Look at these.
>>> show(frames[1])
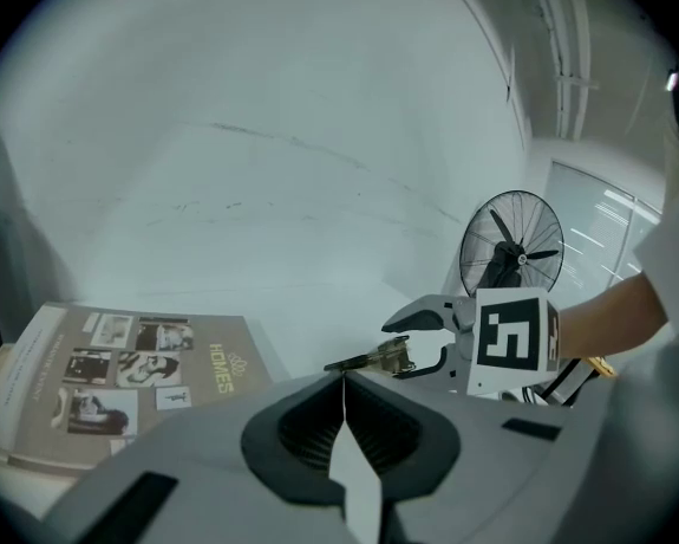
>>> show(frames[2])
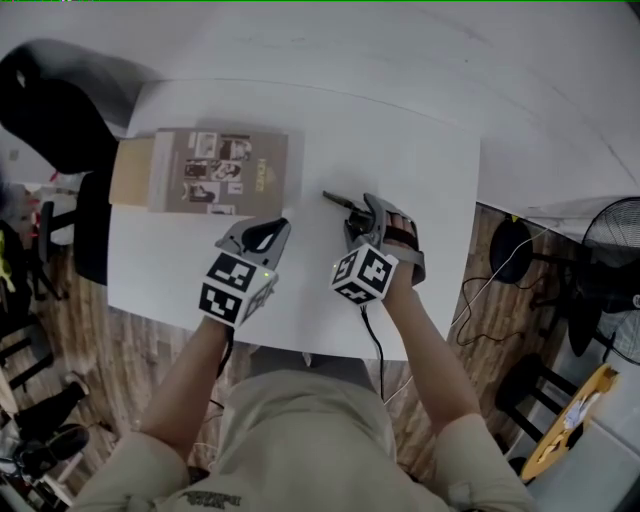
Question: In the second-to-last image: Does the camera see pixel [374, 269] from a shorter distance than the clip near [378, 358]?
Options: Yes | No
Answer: No

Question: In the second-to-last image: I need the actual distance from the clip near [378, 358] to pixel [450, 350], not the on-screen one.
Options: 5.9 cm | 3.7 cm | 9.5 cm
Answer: 9.5 cm

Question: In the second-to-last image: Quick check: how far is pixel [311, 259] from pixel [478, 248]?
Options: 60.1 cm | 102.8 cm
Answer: 102.8 cm

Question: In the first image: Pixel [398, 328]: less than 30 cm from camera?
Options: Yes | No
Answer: Yes

